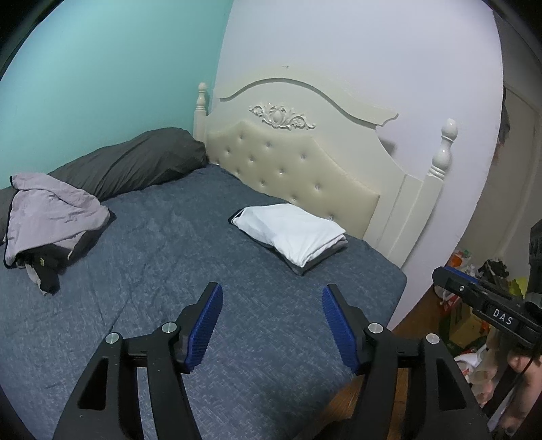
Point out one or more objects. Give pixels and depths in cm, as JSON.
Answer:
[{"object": "headboard", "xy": [305, 162], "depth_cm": 84.2}, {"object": "dark pillow", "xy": [136, 162], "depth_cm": 86.0}, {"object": "bed", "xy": [152, 271], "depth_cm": 55.8}]

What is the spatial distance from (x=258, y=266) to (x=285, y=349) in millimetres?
283

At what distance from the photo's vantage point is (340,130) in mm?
699

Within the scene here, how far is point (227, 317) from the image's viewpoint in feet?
1.586

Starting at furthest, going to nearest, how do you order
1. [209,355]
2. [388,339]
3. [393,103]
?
[393,103]
[209,355]
[388,339]

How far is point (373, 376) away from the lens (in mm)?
51

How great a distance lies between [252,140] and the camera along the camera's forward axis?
98.0cm

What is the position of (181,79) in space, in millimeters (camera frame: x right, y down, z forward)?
(-573, -967, 989)

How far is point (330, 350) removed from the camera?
42.2 centimetres

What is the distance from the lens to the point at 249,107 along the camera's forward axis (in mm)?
925

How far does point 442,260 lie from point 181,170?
135.8cm

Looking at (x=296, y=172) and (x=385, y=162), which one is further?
(x=296, y=172)

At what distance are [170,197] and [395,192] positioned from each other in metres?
0.975

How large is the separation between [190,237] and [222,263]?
0.179 metres

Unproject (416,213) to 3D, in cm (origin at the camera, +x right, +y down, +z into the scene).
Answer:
(51.5, -5.7, 60.5)

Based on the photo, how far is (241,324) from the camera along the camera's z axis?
471mm

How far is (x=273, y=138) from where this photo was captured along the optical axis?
90.0 cm

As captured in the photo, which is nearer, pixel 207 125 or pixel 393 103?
pixel 393 103
